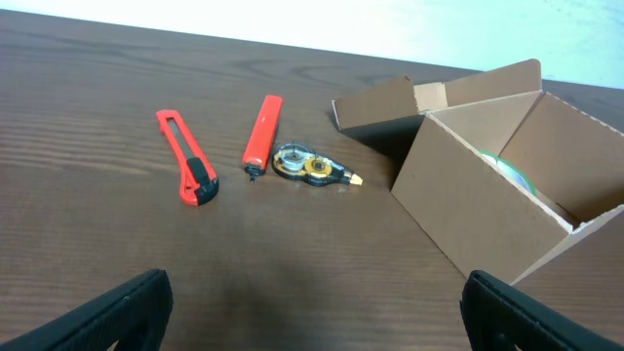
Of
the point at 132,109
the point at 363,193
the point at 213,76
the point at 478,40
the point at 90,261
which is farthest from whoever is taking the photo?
the point at 478,40

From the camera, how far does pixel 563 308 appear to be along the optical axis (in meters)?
0.27

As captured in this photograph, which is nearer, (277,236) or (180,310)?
(180,310)

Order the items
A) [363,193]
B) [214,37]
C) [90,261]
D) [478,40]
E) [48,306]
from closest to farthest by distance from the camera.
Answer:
1. [48,306]
2. [90,261]
3. [363,193]
4. [214,37]
5. [478,40]

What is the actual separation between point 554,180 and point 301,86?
34.5 cm

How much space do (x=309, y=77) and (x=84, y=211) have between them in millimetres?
353

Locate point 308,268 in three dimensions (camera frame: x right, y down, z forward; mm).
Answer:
(-5, 75, 258)

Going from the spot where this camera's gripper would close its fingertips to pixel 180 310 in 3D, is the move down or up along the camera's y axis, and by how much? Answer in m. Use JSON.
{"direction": "down", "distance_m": 0.059}

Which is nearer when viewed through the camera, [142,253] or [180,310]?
[180,310]

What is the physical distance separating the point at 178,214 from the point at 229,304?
0.10 m

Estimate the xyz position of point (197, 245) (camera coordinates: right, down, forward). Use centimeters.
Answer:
(-9.5, 5.6, 25.6)

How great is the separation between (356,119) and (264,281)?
0.691 ft

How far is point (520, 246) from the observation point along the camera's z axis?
226 millimetres

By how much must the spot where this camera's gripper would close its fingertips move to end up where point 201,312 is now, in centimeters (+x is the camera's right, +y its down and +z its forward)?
(-7.8, 6.1, 12.4)

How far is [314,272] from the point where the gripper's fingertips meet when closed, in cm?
16.6

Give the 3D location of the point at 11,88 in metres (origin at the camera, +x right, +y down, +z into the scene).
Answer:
(-0.350, -0.102, 0.362)

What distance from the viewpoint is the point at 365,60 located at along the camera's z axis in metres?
0.58

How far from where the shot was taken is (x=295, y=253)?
266 mm

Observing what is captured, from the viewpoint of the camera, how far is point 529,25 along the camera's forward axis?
59.3 cm

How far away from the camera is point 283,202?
1.000ft

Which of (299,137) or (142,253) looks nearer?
(142,253)

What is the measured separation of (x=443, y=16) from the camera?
1.864 ft

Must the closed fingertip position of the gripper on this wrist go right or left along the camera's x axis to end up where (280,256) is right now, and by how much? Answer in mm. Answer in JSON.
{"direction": "left", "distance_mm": 27}

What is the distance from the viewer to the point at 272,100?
0.35m

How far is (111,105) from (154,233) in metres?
0.20

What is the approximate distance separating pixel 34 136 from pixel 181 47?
0.867ft

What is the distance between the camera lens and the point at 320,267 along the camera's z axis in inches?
10.24
